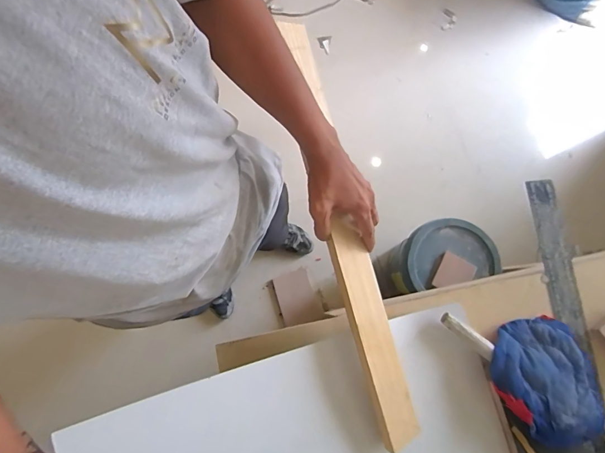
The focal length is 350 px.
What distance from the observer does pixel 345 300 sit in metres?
0.507

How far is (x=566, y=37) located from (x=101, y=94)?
2.096m

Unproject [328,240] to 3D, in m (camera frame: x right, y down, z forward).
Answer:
(0.036, 0.019, 0.503)

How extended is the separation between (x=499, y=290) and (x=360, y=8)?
1.483 metres

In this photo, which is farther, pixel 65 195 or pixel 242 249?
pixel 242 249

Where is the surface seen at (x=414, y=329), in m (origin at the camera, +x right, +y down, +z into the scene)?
(0.186, 0.172, 0.588)

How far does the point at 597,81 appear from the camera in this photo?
1.780 metres

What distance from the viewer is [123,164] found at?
222mm

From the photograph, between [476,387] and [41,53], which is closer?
[41,53]

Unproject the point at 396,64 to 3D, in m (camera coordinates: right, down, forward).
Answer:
(0.422, -0.733, 1.572)

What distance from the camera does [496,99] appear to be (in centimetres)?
153.9

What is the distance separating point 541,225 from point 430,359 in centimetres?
30.7

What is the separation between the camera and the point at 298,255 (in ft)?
4.501

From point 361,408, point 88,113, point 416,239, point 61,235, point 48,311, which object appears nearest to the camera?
point 88,113

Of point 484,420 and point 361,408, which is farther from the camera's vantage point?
point 484,420

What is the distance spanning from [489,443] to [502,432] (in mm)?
29

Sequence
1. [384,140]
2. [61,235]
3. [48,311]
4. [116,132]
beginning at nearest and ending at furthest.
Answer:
1. [116,132]
2. [61,235]
3. [48,311]
4. [384,140]

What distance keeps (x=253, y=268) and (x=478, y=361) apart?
95.9 centimetres

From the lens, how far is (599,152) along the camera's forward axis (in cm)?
160.3

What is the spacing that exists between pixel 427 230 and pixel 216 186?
86.6 centimetres

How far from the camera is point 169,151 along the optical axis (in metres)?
0.252

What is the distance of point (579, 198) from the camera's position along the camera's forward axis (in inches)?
63.84

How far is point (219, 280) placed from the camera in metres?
0.524
